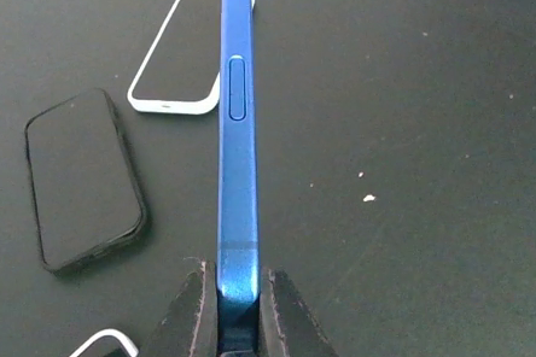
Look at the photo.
Input: the bare black phone at pixel (87,195) broader than 3 cm
A: Yes
B: No
Output: A
Input: The blue phone at pixel (238,288) from the bare black phone at pixel (87,195), distance?
A: 26.1 cm
B: 40.0 cm
Output: A
Input: Which is closer to where the photo was taken from, the blue phone at pixel (238,288) or the bare black phone at pixel (87,195)?
A: the blue phone
B: the bare black phone
Output: A
